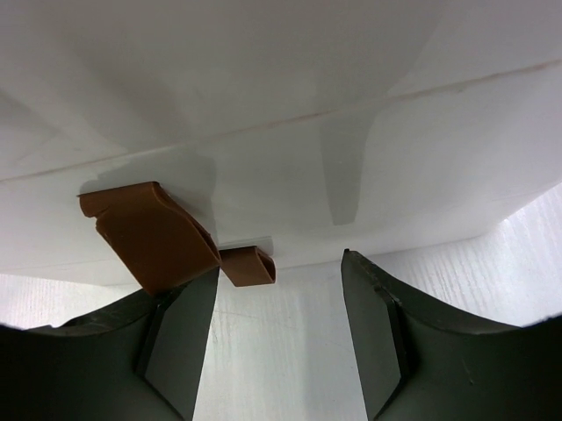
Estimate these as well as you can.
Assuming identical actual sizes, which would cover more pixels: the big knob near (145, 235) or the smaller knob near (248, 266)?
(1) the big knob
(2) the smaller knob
(1)
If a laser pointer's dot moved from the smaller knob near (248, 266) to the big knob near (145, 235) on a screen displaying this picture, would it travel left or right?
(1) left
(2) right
(1)
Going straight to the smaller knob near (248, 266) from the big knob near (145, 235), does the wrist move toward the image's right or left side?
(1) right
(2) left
(1)
